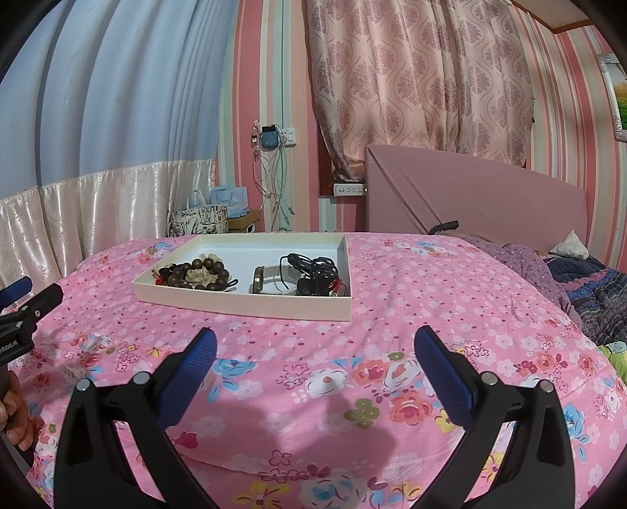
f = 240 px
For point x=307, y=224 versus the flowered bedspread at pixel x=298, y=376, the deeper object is point x=307, y=224.
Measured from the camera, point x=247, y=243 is 50.5 cm away.
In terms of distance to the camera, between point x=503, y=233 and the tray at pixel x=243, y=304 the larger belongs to point x=503, y=233.
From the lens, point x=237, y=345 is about 23.4 cm away.
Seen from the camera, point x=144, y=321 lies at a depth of 25.8 cm.
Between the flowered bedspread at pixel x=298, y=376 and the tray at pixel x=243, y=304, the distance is 12.0 cm.
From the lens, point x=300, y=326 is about 27.0 cm away.
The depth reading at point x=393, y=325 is 25.8 cm.
